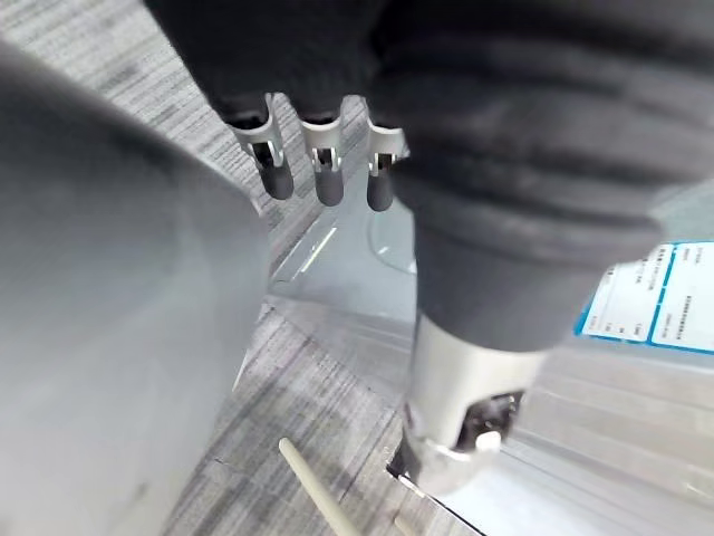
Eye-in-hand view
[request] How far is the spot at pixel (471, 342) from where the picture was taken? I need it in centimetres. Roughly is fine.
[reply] Roughly 9 cm from the viewpoint.
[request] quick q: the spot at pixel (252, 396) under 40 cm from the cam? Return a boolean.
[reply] false
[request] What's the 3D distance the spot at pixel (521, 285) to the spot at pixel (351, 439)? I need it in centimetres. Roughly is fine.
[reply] My estimate is 74 cm.
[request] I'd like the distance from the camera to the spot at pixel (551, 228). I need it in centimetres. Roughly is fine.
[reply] I'd estimate 7 cm.
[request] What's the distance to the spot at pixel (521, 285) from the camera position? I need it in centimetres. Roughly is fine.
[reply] Its depth is about 8 cm.
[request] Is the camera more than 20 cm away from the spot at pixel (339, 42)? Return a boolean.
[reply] false
